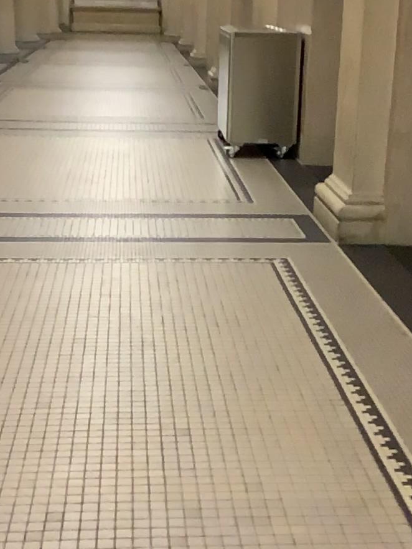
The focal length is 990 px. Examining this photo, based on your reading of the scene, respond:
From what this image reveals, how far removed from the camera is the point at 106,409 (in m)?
3.14

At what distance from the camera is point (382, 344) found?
3.78 meters

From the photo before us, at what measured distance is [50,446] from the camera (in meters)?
2.89

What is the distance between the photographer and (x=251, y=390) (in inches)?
130

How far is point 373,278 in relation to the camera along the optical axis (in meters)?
4.63

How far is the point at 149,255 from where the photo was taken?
4.92 m

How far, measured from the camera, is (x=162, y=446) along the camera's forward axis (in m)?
2.91

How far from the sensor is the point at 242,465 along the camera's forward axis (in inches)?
111
